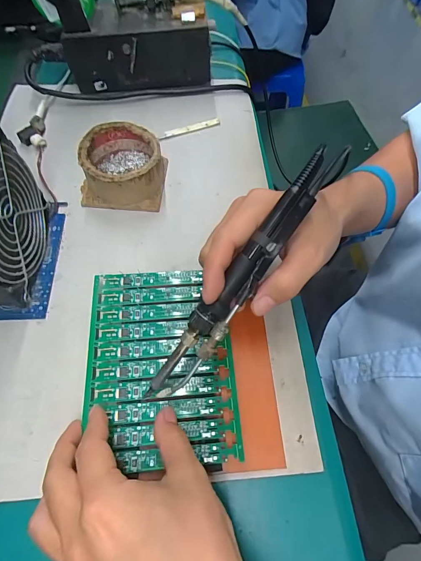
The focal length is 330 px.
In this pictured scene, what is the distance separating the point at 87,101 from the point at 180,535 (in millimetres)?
476

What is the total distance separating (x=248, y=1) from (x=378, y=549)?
1.174 metres

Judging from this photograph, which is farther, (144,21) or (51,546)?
(144,21)

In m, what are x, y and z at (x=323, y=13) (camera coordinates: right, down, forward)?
(0.328, -0.770, 0.950)

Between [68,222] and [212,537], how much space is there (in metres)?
0.310

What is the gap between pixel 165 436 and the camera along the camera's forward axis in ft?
0.735

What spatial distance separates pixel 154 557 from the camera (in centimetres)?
15.7

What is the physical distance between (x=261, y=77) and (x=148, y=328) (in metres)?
0.964

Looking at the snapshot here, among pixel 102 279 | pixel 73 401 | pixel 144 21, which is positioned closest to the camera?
pixel 73 401

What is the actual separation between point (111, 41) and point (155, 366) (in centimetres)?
38.5

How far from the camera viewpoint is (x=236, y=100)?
0.446 m

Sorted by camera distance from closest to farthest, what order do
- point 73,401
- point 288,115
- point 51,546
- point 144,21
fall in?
1. point 51,546
2. point 73,401
3. point 144,21
4. point 288,115

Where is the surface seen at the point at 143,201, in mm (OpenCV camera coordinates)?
(-73, -87, 362)

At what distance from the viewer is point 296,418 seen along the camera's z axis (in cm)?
26.4

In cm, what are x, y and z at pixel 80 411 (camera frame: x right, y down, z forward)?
(-10.4, 10.6, 26.2)

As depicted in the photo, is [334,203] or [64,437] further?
[334,203]

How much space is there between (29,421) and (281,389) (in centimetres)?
20.8

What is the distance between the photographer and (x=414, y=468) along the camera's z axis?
271mm

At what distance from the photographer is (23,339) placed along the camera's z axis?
29.6 cm

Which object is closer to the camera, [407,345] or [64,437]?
[64,437]

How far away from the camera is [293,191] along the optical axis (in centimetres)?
22.3

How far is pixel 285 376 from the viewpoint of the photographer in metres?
0.278

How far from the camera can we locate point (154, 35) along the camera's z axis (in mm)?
398
